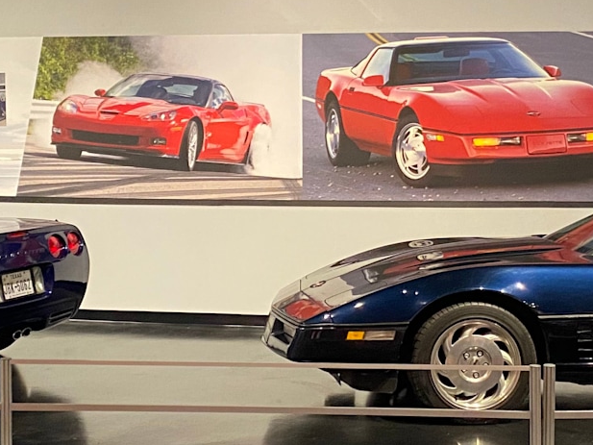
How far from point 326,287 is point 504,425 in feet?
3.94

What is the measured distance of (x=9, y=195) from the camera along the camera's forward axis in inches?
420

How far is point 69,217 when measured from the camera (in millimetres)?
10573

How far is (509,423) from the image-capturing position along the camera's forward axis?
684 centimetres

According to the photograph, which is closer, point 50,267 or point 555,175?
point 50,267

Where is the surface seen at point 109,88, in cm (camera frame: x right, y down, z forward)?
(-153, -109, 1035)

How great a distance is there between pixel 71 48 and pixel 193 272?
6.88ft

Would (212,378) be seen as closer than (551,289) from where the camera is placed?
No

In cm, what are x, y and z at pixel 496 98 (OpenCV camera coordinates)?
(153, -95, 978)

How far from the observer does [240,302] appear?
1036 cm

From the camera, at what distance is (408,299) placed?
21.3 feet

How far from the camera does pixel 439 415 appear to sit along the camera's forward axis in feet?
19.1

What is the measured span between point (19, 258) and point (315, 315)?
1.93 m

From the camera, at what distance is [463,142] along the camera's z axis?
32.0 ft

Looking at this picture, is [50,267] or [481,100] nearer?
[50,267]

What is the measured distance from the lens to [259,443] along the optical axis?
643 centimetres

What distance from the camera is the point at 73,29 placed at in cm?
1041

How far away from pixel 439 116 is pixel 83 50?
2.98 metres

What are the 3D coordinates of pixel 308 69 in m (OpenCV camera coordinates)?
(0.09, -1.21, 10.05)

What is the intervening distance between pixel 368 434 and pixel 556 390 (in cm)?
172

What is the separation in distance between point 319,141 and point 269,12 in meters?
1.11

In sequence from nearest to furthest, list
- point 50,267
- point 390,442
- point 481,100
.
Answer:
point 390,442 → point 50,267 → point 481,100

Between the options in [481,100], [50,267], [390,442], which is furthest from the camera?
[481,100]
